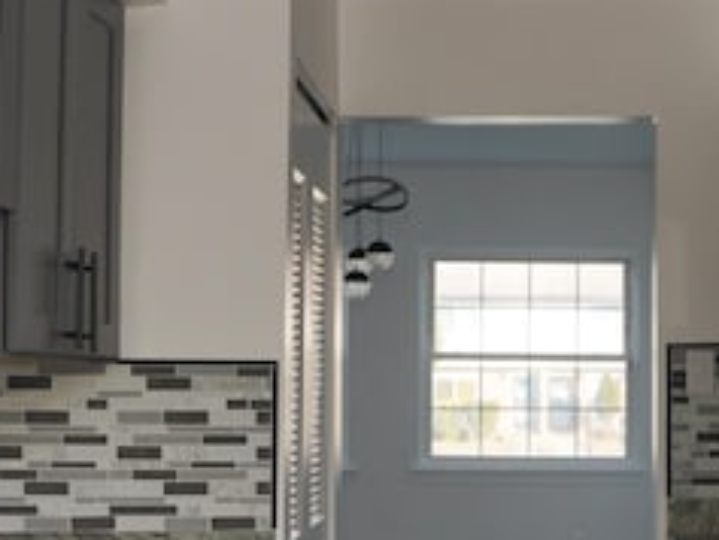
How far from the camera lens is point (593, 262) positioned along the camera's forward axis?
7057mm

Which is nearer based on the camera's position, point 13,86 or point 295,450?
point 13,86

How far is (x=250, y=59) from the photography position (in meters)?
3.04

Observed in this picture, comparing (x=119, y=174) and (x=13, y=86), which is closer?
(x=13, y=86)

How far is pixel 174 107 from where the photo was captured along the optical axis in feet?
10.0

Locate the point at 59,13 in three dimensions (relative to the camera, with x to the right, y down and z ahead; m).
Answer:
(-0.55, -0.48, 2.66)

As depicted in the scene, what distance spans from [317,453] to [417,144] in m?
3.35

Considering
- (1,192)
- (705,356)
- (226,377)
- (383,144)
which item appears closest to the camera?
(1,192)

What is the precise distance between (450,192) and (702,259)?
356 centimetres

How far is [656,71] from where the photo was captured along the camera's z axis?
12.1 ft

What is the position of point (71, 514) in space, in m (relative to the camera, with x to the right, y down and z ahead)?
(-0.63, 0.55, 3.02)

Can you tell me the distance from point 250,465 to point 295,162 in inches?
28.6

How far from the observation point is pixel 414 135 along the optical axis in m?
6.45

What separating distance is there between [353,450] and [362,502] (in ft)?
0.92

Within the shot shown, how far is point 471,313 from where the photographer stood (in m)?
7.16

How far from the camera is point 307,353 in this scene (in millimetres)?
3352

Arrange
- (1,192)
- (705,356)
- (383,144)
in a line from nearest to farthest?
(1,192) → (705,356) → (383,144)

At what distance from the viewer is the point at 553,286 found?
713cm

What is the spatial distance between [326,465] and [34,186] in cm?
142

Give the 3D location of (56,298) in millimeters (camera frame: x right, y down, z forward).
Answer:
(-569, 61, 2645)

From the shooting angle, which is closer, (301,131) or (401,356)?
(301,131)

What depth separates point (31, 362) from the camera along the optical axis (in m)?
2.90

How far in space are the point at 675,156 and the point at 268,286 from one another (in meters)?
1.34
